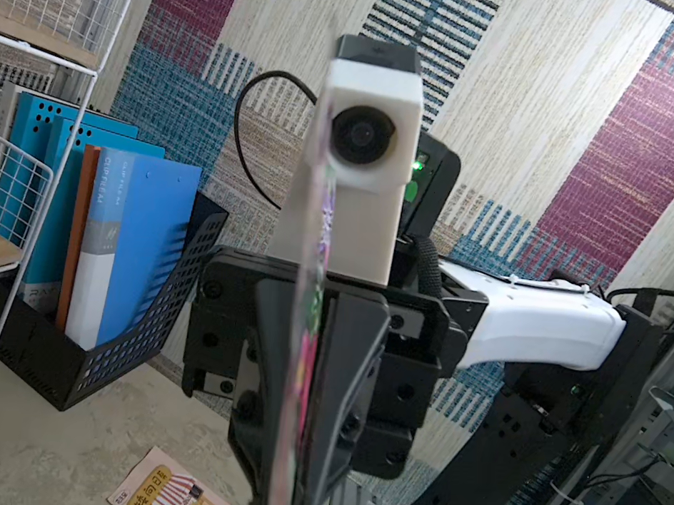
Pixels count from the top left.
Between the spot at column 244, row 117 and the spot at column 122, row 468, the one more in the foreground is the spot at column 122, row 468.
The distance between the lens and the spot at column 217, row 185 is 79.3 cm.
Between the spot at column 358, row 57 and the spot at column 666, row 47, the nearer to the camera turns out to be the spot at column 358, row 57.
